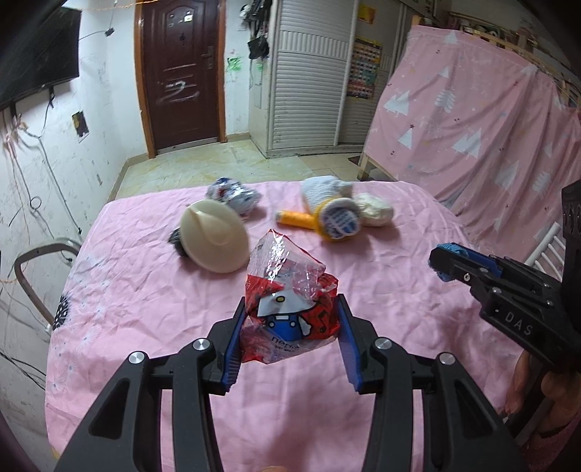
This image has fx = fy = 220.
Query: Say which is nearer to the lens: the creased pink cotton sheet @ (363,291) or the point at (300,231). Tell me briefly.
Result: Should be the creased pink cotton sheet @ (363,291).
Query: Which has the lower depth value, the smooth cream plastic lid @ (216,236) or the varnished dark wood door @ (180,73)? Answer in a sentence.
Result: The smooth cream plastic lid is closer.
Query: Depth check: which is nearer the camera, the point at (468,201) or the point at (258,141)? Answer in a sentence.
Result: The point at (468,201) is nearer the lens.
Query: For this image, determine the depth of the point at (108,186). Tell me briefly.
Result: Estimated at 54.0 inches.
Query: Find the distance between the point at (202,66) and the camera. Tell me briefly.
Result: Looks like 60.4 inches.
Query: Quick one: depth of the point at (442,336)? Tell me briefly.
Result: 6.8 inches from the camera.
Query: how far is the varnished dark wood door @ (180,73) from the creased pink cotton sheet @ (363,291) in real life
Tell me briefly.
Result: Looks like 97.6 inches.
